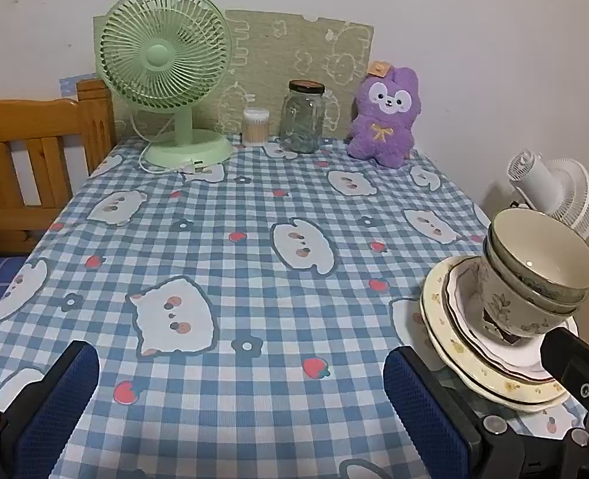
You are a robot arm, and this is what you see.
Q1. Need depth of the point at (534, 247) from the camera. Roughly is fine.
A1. 12 inches, roughly.

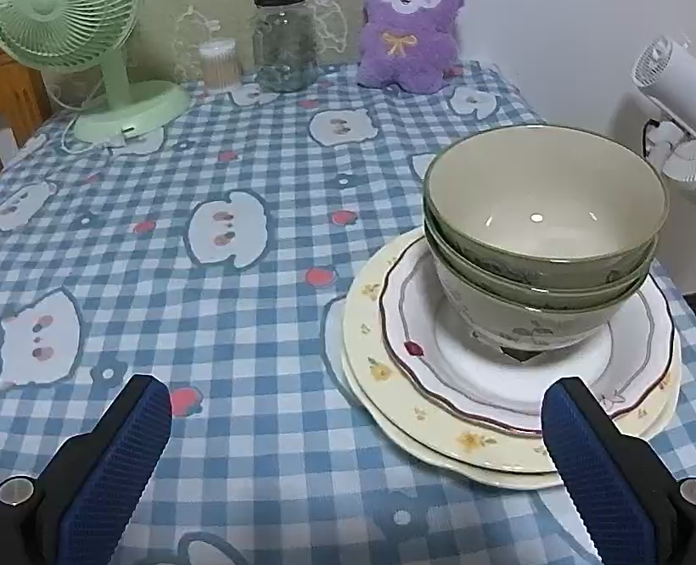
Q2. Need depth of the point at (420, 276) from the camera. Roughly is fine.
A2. 13 inches, roughly.

